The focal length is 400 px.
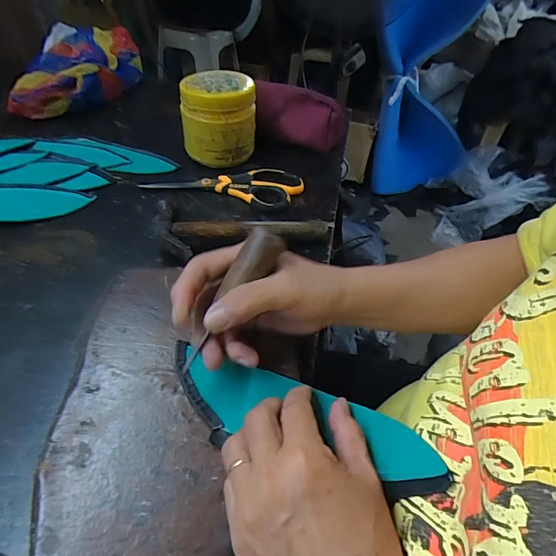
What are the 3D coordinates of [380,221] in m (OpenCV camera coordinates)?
(0.426, -0.233, 1.660)

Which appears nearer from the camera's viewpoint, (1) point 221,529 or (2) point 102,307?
(1) point 221,529

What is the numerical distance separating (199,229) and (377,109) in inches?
55.17

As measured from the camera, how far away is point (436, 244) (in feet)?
5.177

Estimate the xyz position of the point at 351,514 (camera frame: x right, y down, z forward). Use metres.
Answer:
(0.036, 0.117, 0.199)

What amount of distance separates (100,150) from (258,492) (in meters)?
0.519

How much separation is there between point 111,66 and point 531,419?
2.463 ft

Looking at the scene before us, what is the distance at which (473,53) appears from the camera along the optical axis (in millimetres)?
1532

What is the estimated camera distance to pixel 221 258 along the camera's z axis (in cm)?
28.5

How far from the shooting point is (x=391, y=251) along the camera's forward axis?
1.554 m

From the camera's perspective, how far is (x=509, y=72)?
1381 millimetres

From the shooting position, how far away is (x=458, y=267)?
0.328 meters

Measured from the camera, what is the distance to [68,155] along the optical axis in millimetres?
544

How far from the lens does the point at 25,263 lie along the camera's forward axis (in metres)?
0.414

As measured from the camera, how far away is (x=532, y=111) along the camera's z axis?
141.8 cm

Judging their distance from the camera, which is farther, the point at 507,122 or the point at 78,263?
the point at 507,122

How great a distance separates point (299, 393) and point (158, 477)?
0.349ft

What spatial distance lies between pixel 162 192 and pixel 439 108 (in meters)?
1.569

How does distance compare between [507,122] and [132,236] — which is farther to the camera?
[507,122]

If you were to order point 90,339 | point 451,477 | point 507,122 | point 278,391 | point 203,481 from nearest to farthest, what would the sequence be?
point 451,477, point 203,481, point 278,391, point 90,339, point 507,122

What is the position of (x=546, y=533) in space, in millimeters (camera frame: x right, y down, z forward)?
(97, 92, 145)

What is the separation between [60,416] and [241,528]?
16.0 centimetres

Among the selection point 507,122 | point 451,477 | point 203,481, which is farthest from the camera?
point 507,122
